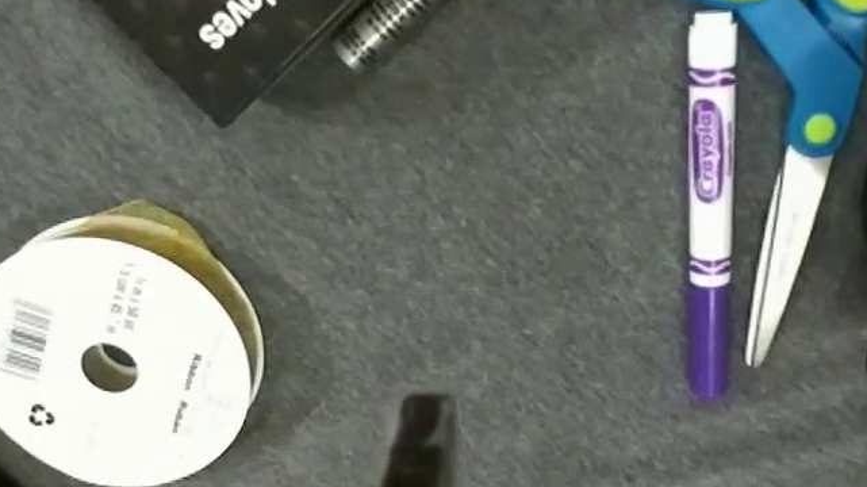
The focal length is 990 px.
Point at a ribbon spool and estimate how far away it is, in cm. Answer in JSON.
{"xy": [114, 326], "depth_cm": 34.8}
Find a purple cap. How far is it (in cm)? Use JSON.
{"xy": [709, 299], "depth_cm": 36.0}
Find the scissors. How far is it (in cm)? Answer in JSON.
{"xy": [810, 38], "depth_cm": 31.5}
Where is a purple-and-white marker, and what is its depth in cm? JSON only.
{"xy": [714, 25], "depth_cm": 31.4}
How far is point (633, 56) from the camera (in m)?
0.331
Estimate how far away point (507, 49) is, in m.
0.330
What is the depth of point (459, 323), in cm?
37.4
